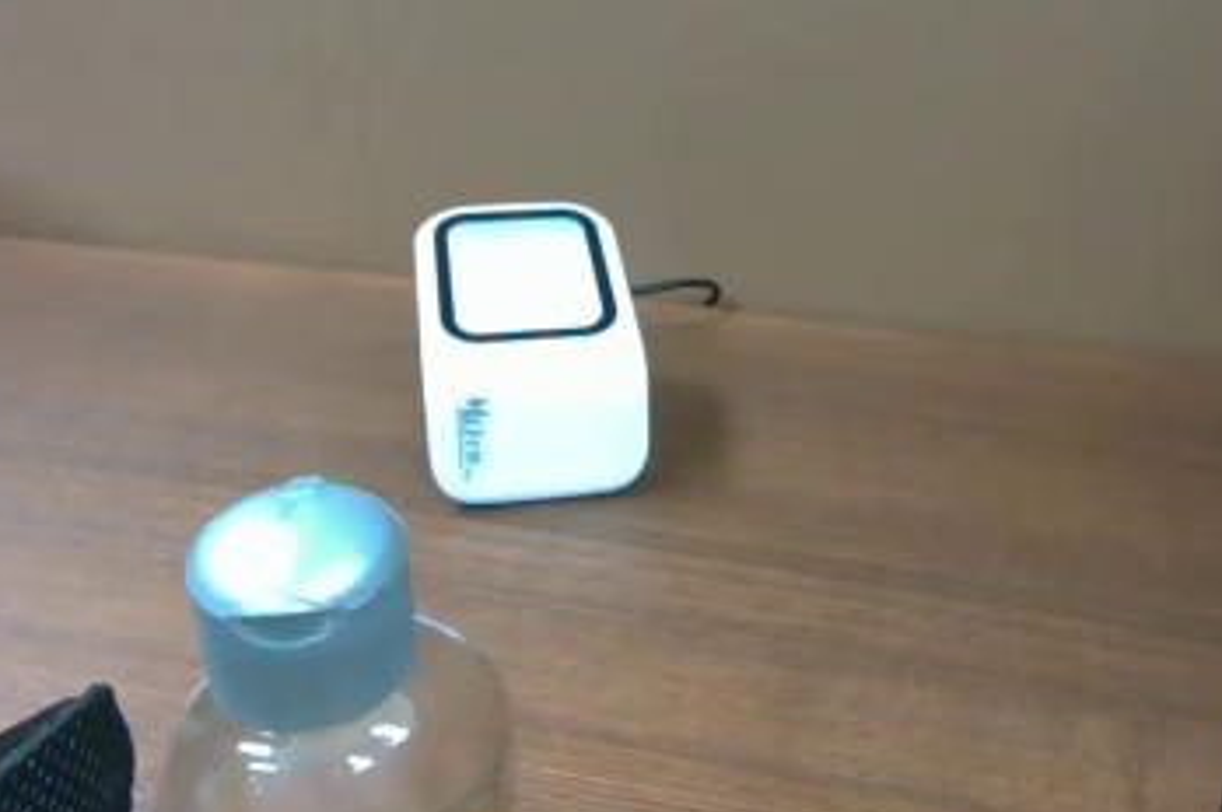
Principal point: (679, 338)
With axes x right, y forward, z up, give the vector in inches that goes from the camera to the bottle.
(-2.0, 6.6, -2.6)
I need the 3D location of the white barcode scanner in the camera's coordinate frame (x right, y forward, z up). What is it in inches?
(-2.4, 18.3, 0.0)
